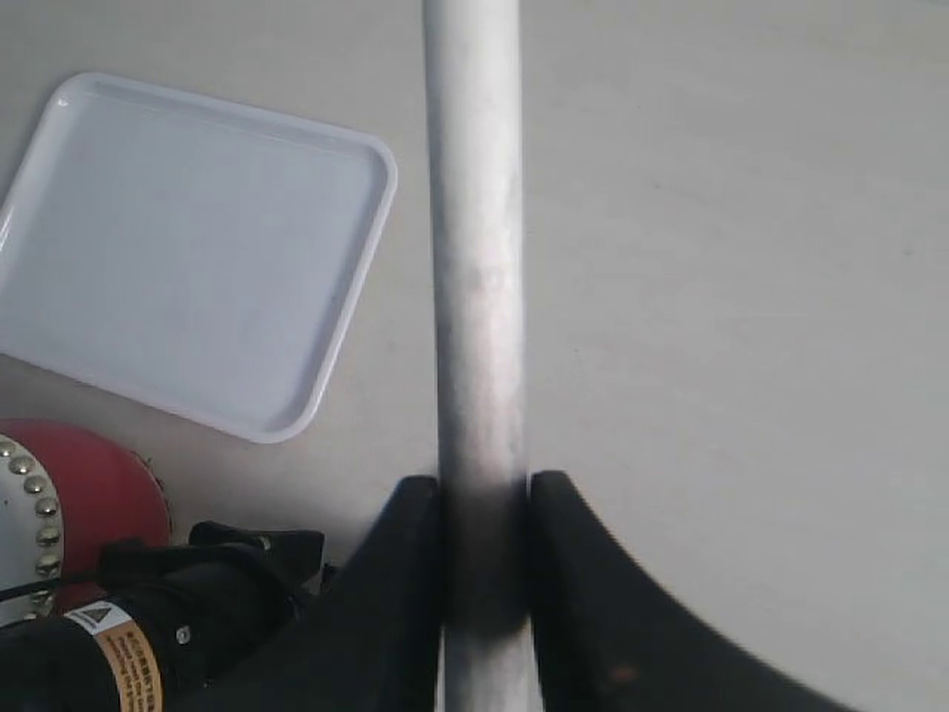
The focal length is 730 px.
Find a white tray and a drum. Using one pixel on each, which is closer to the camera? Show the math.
White tray: pixel (89, 284), depth ≈ 48.0 cm
Drum: pixel (82, 491), depth ≈ 37.1 cm
Compare the depths: 37.1 < 48.0
Closer to the camera: drum
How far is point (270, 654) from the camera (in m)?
0.070
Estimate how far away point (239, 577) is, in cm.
30.7
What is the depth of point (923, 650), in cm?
34.2
